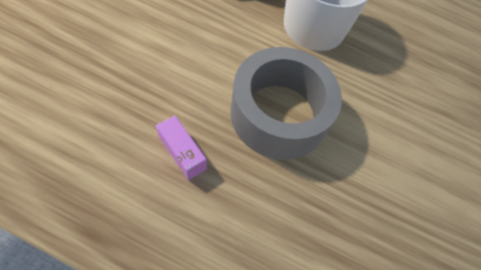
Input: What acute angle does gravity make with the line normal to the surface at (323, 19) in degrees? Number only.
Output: 87
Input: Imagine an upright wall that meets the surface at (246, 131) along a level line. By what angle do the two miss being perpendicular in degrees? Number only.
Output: 90
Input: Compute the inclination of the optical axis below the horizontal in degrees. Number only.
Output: 62
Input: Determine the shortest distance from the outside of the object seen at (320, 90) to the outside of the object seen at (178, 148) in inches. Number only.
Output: 1.8
